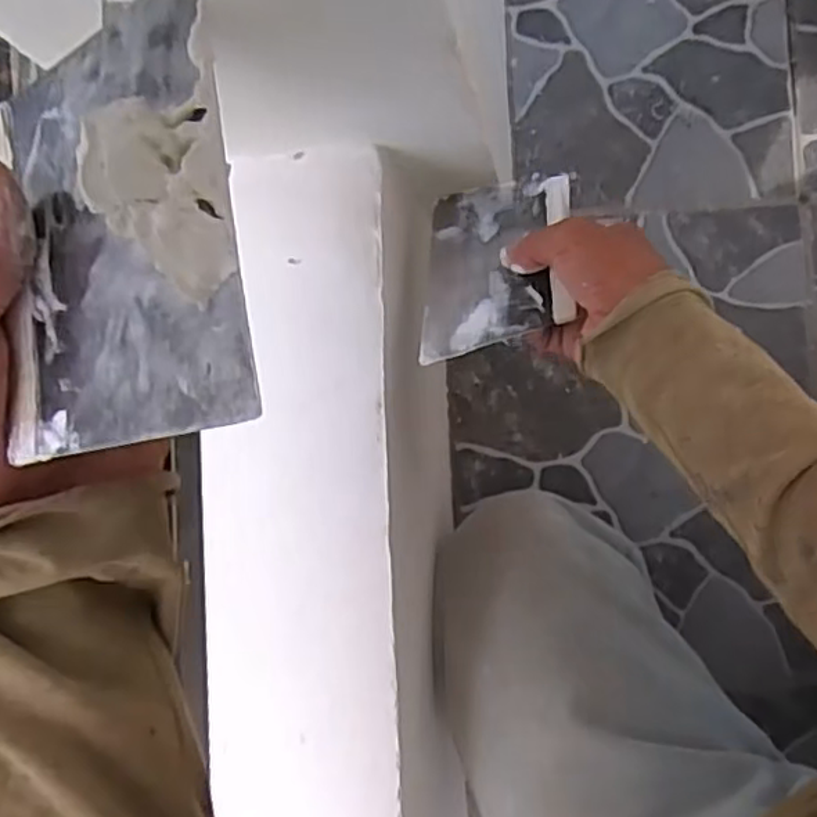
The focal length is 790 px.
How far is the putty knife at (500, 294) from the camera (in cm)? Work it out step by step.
Opposite edges: (568, 173), (424, 365)
Physical size across the view ≈ 15.0 cm
Apparent size = sqrt((568 - 424)^2 + (365 - 173)^2) = 240 px
Depth = focal length * physical size / apparent size = 790 * 15.0 / 240 = 49.4 cm
